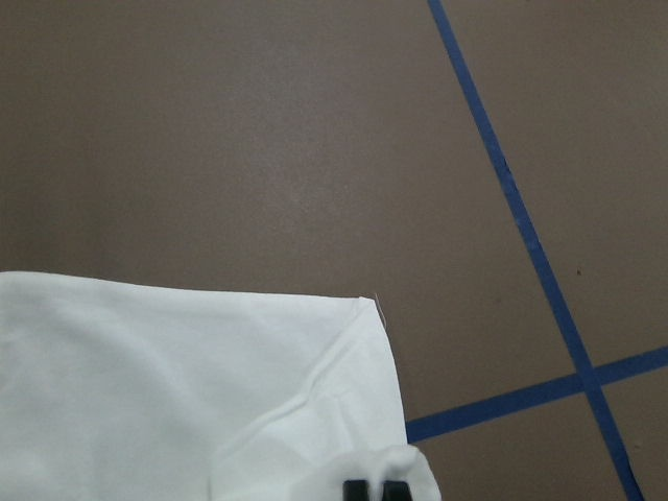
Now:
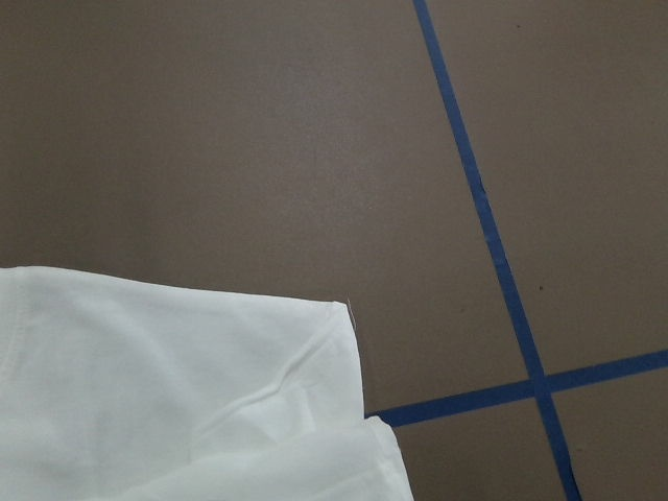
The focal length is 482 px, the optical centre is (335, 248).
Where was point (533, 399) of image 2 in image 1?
[583, 394]
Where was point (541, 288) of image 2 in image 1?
[578, 273]
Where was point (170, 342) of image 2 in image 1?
[177, 353]
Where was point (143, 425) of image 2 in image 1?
[150, 452]
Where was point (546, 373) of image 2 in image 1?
[593, 364]
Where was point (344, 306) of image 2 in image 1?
[372, 302]
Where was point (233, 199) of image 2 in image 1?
[238, 188]
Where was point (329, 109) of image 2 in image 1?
[337, 87]
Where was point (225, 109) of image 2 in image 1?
[223, 89]
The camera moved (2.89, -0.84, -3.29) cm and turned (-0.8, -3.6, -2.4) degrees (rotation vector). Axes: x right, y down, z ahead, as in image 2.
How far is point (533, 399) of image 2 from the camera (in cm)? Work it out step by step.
In image 1: (583, 394)
Lens distortion: small
Corrected for the turn = (583, 394) rotated by (0.8, 3.6, 2.4) degrees = (615, 403)
Shift in x = 615 − 533 = 82 px
Pixels from centre = 615 − 335 = 280 px
Depth = (focal length × move right − pixels from centre × move ahead) / shift = (482 × 2.89 − 280 × (-3.29)) / 82 = (1392.98 − (-921.2)) / 82 = 2314.18 / 82 = 28.2 cm
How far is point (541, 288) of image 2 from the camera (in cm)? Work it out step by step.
In image 1: (578, 273)
Lens distortion: small
Corrected for the turn = (578, 273) rotated by (0.8, 3.6, 2.4) degrees = (616, 278)
Shift in x = 616 − 541 = 75 px
Pixels from centre = 616 − 335 = 281 px
Depth = (focal length × move right − pixels from centre × move ahead) / shift = (482 × 2.89 − 281 × (-3.29)) / 75 = (1392.98 − (-924.49)) / 75 = 2317.47 / 75 = 30.9 cm
